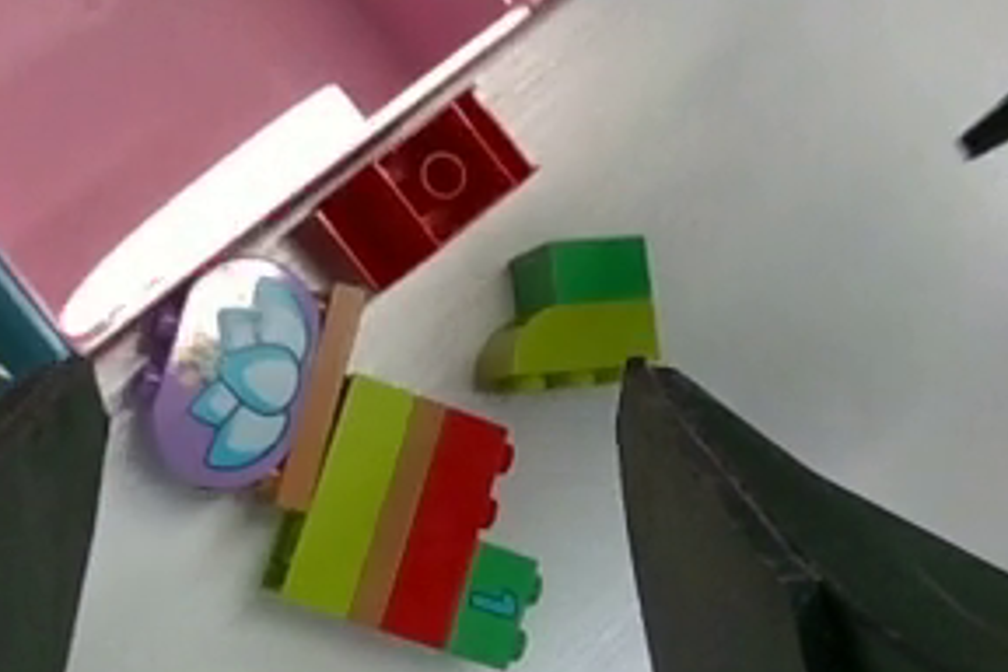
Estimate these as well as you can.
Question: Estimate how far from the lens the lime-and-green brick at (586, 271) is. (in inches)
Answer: It's about 16.0 inches away.

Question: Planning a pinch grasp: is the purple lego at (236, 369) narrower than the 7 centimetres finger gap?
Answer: yep

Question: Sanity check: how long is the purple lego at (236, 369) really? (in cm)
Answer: Looks like 6.3 centimetres.

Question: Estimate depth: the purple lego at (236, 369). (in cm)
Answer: About 36.9 centimetres.

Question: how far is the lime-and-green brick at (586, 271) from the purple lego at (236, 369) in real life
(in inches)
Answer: I get 4.3 inches.

